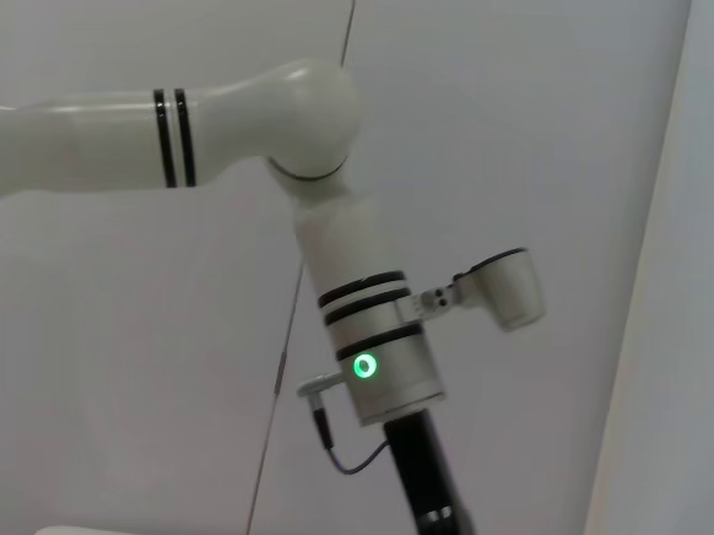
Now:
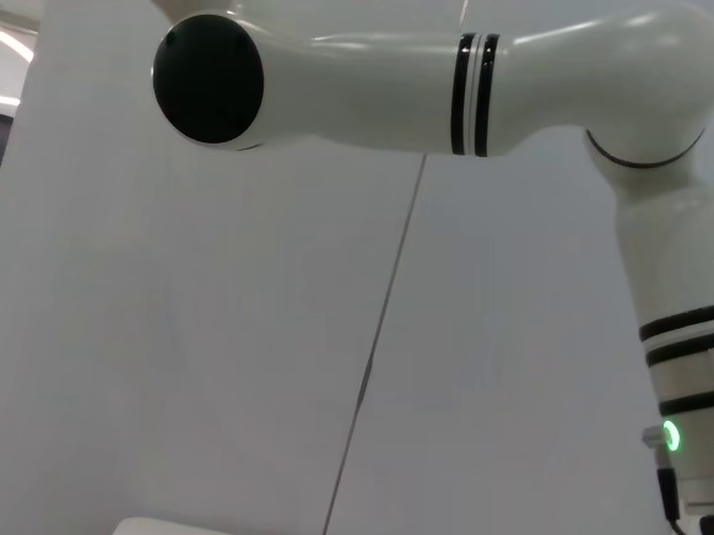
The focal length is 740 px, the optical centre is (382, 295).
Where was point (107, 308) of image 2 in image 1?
[7, 320]
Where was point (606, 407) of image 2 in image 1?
[520, 384]
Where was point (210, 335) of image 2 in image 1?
[117, 340]
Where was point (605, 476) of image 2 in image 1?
[522, 450]
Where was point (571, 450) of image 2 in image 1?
[488, 428]
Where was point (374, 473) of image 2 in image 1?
[295, 464]
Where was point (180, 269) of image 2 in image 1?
[81, 275]
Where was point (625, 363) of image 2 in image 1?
[536, 340]
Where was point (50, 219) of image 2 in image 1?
out of view
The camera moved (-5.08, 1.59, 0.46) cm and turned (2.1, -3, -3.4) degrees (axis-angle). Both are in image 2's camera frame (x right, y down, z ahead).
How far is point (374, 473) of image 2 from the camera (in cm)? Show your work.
In image 1: (295, 464)
Lens distortion: small
With the camera's turn undone = (295, 464) rotated by (-2.1, 3, 3.4) degrees = (323, 487)
Disparity in x = 323 − 374 = -51 px
Pixels from centre = 323 − 382 = -59 px
Depth = (focal length × move right − pixels from centre × move ahead) ÷ disparity = (740 × (-5.08) − (-59) × 0.46) ÷ (-51) = (-3759.2 − (-27.14)) ÷ (-51) = -3732.06 ÷ (-51) = 73.2 cm
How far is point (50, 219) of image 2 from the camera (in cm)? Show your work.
In image 1: out of view, so can't triangulate
Depth ≈ 67.7 cm
